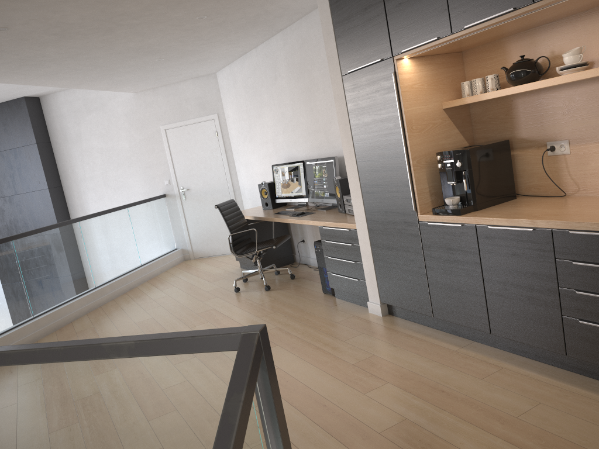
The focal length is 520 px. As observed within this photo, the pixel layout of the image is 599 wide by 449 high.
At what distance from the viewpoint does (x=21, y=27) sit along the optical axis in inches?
153

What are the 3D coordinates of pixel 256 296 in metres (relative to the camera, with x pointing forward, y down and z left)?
(5.42, 0.75, 0.45)

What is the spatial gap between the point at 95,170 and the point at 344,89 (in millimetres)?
5838

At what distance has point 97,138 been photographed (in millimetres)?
8298

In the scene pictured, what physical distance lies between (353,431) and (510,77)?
218 cm

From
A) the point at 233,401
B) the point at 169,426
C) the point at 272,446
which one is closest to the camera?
the point at 233,401

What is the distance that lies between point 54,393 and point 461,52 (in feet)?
10.6

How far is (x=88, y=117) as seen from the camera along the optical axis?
27.1 feet

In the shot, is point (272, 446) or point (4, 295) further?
point (4, 295)

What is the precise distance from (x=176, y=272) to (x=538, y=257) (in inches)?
221

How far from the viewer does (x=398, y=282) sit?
12.7 feet

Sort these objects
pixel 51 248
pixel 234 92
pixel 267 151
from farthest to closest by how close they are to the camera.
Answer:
pixel 234 92
pixel 267 151
pixel 51 248

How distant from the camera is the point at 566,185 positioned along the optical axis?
3152 mm

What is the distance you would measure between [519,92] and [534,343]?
1430 millimetres

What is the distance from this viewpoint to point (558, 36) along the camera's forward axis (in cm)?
298

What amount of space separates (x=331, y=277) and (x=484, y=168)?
1927 mm

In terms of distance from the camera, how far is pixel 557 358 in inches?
112

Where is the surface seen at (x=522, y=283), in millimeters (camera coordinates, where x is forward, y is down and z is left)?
(2870, 325, -1235)

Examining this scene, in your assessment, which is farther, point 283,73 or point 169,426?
point 283,73

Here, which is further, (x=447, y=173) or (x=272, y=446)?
(x=447, y=173)

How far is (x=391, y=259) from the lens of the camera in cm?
388

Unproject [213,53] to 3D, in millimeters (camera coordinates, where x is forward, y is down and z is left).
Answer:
(6145, -2027, 1022)

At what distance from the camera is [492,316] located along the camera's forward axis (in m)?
3.12
